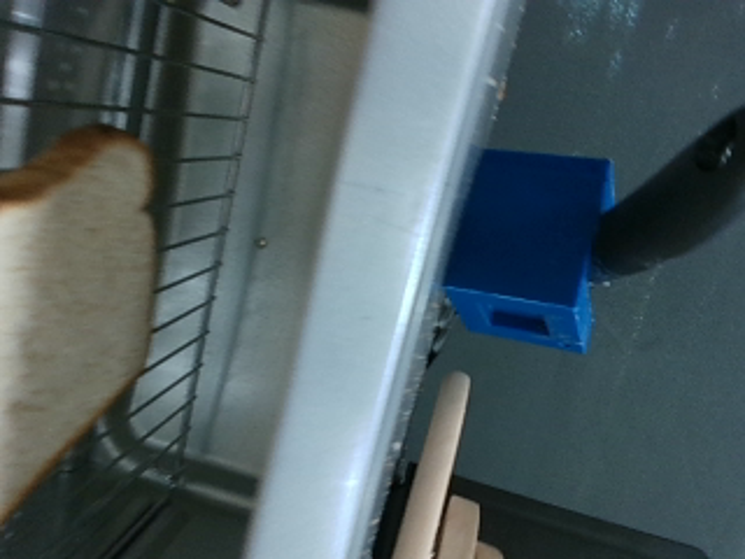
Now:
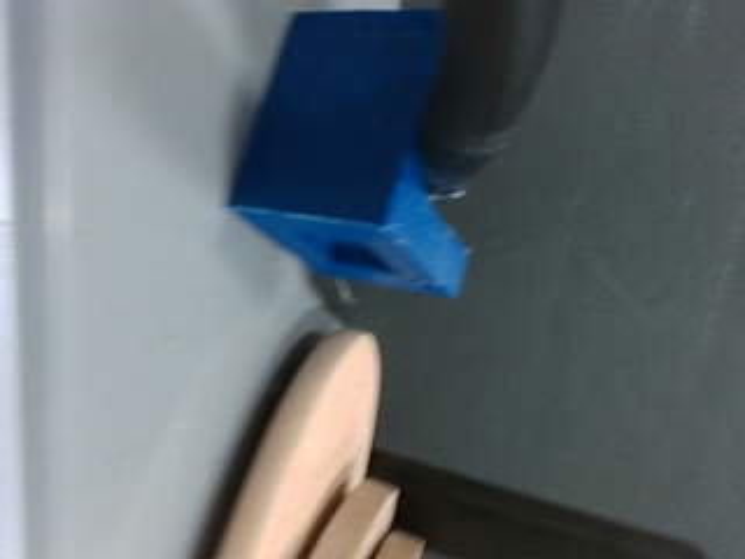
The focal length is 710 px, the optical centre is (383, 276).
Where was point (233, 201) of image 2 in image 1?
[445, 283]
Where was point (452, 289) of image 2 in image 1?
[585, 348]
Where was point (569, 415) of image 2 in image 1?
[570, 442]
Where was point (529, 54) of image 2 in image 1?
[726, 224]
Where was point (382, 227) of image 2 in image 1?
[572, 308]
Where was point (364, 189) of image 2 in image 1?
[555, 281]
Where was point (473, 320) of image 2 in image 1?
[491, 358]
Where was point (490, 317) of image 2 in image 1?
[506, 356]
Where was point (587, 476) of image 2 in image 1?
[584, 495]
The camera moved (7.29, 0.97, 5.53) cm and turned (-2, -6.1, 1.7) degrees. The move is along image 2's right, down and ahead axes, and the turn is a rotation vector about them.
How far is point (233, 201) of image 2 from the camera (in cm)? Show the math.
Same point in image 1: (445, 283)
Lens distortion: small
With the camera's turn undone = (445, 283) rotated by (2, 6.1, -1.7) degrees = (522, 255)
Disparity in x = 522 - 233 = 289 px
Pixels from centre = 522 - 383 = 139 px
Depth = (focal length · move right - pixels from centre · move ahead) / disparity = (710 · 7.29 - 139 · 5.53) / 289 = (5175.9 - 768.67) / 289 = 4407.23 / 289 = 15.2 cm
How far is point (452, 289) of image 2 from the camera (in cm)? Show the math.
Same point in image 1: (585, 348)
Lens distortion: small
With the camera's turn undone = (585, 348) rotated by (2, 6.1, -1.7) degrees = (671, 318)
Disparity in x = 671 - 452 = 219 px
Pixels from centre = 671 - 383 = 288 px
Depth = (focal length · move right - pixels from centre · move ahead) / disparity = (710 · 7.29 - 288 · 5.53) / 219 = (5175.9 - 1592.64) / 219 = 3583.26 / 219 = 16.4 cm
